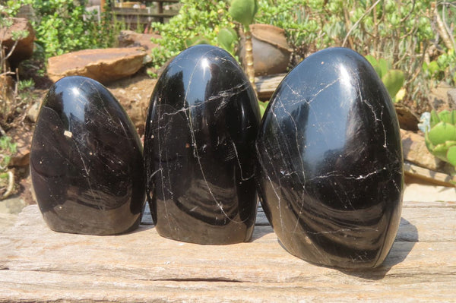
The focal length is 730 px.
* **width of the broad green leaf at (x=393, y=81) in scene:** 0.04 m.
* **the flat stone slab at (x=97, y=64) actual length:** 0.25 m.
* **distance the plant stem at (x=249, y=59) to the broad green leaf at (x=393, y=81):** 0.31 m.
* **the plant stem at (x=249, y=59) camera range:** 1.57 m.
